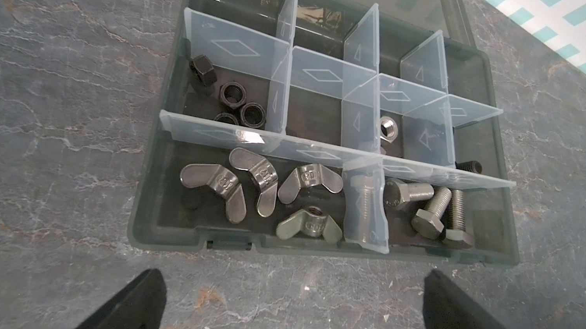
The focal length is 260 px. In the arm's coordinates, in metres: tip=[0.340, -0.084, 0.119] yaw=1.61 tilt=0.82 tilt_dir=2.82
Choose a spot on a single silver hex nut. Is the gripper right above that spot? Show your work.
Single silver hex nut: pixel (389, 128)
Going straight down, the gripper lands at: (234, 254)
Error right in the image ≈ 0.143 m
Error up in the image ≈ 0.102 m
Image right, in the arm's axes = (cos(yaw), sin(yaw)) = (cos(1.61), sin(1.61)) = (-0.039, 0.999)
Image up, in the arm's axes = (-sin(yaw), cos(yaw)) = (-0.999, -0.039)
Move = error right * image right + error up * image up = 0.143 * (-0.039, 0.999) + 0.102 * (-0.999, -0.039) = (-0.107, 0.139) m
New position = tip + move = (0.340, -0.084) + (-0.107, 0.139) = (0.233, 0.055) m
Distance to move = sqrt((-0.107)^2 + 0.139^2) = 0.175 m
Lined up (within 0.02 m)? 0.175 >= 0.02, so no
